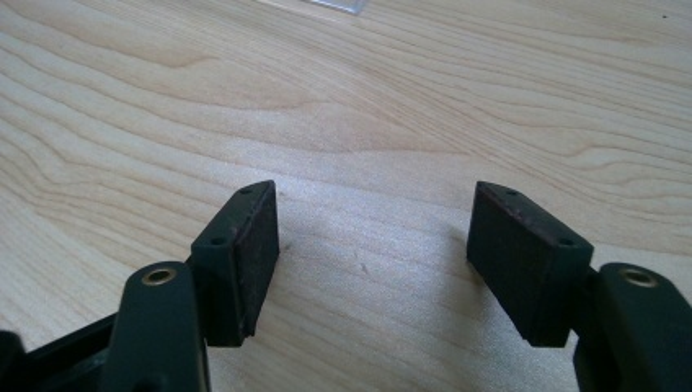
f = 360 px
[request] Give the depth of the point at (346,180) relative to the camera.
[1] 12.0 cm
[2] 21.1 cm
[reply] 1
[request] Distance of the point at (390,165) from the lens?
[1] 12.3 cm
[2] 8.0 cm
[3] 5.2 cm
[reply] 1
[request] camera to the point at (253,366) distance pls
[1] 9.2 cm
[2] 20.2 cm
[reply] 1
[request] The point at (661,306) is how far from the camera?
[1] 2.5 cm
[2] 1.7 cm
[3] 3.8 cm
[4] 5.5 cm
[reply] 4
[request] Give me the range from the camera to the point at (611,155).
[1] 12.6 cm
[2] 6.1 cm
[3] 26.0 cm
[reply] 1
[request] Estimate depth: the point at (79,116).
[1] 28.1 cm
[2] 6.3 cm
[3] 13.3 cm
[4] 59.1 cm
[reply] 3
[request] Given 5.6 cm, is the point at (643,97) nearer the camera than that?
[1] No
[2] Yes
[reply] 1
